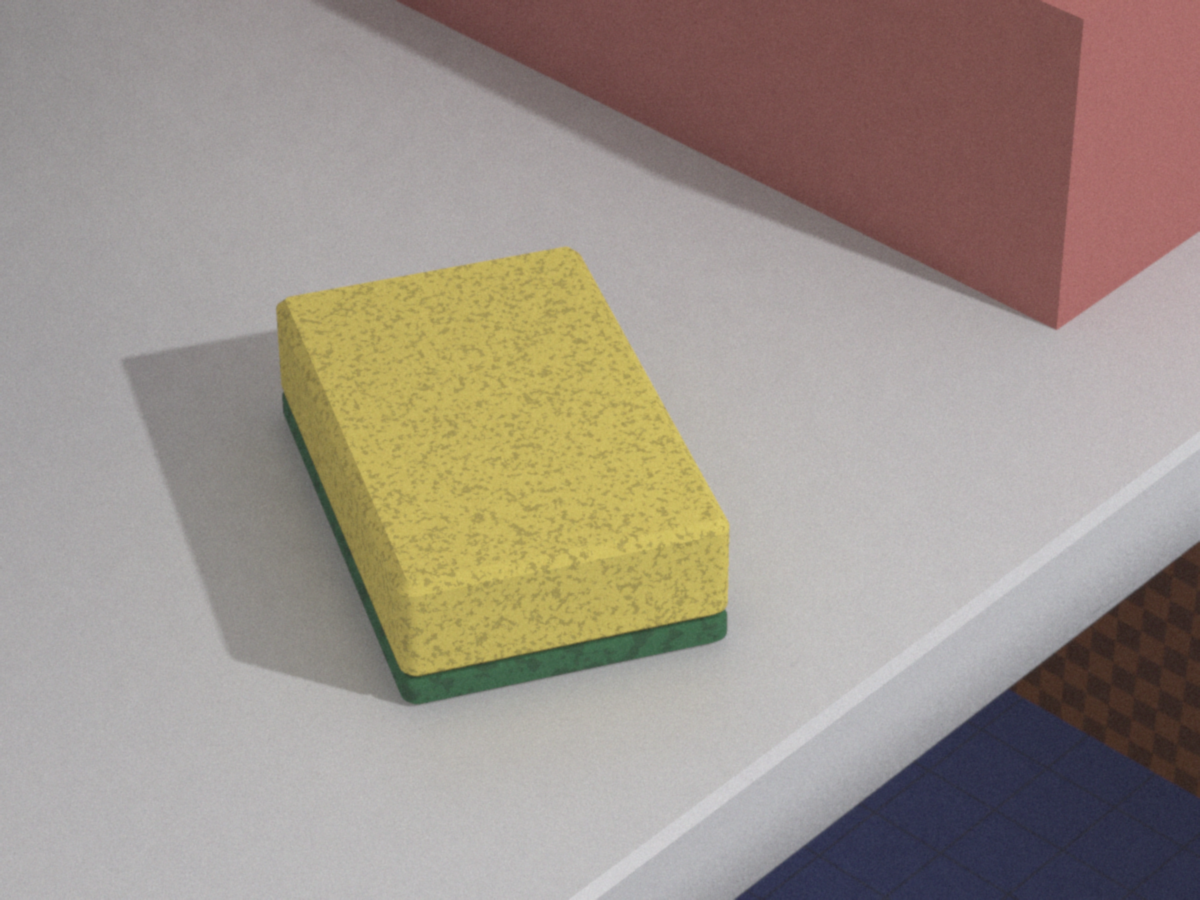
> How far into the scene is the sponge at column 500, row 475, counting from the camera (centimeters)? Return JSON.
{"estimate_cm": 69.0}
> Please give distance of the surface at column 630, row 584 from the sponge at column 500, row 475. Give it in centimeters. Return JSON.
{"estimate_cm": 3.3}
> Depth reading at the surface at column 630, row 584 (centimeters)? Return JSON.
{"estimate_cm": 67.9}
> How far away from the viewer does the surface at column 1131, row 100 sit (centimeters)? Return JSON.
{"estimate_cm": 75.8}
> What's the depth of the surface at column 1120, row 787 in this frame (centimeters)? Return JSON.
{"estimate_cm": 169.8}
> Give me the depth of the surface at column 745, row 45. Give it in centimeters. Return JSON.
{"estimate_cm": 80.3}
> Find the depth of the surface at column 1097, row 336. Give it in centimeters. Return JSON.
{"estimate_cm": 77.3}
